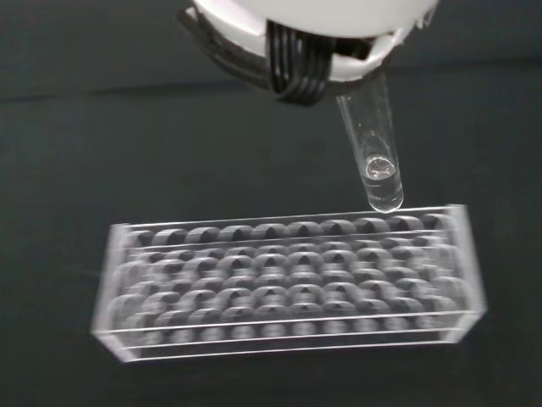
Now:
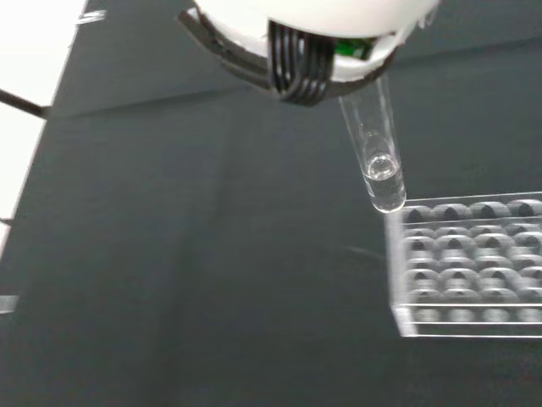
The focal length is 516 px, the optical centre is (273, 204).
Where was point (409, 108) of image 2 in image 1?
[163, 133]
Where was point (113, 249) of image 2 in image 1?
out of view
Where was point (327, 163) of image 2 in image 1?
[75, 184]
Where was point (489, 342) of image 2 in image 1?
[204, 361]
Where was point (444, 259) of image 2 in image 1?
[174, 281]
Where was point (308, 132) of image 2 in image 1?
[60, 151]
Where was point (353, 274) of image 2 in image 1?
[86, 300]
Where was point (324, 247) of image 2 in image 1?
[60, 272]
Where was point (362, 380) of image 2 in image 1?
out of view
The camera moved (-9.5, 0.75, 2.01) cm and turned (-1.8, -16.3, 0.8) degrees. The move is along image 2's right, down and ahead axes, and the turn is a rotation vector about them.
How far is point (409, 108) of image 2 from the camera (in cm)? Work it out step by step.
Match in image 1: (163, 133)
Lens distortion: small
Corrected for the turn = (163, 133) rotated by (1.8, 16.3, -0.8) degrees = (310, 118)
Disparity in x = 310 - 409 = -99 px
Pixels from centre = 310 - 273 = 37 px
Depth = (focal length * move right - pixels from centre * move ahead) / disparity = (516 * (-9.5) - 37 * 2.01) / (-99) = (-4902 - 74.37) / (-99) = -4976.37 / (-99) = 50.3 cm
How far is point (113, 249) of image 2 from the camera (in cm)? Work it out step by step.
Match in image 1: out of view, so can't triangulate
Depth: about 53.5 cm
